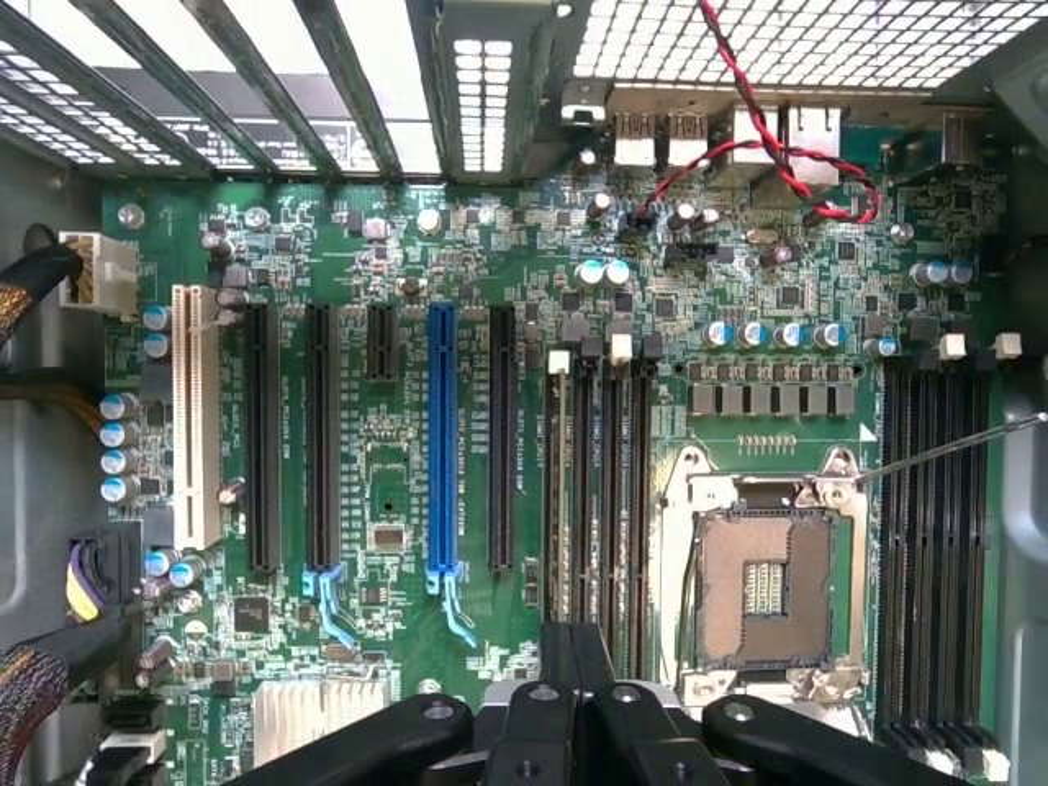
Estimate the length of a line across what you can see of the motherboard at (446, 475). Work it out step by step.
Real span ≈ 32.1 cm
Edge pixels: (103, 485), (999, 460)
Apparent span = √((999 - 103)² + (485 - 460)²) = 896 px
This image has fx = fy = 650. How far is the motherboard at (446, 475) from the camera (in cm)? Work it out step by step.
Depth = focal length · real span / apparent span = 650 · 32.1 / 896 = 23.3 cm
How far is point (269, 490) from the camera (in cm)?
21.9
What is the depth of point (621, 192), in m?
0.229
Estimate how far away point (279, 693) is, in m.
0.222
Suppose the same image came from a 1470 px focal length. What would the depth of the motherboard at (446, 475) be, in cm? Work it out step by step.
Depth = focal length · real span / apparent span = 1470 · 32.1 / 896 = 52.7 cm
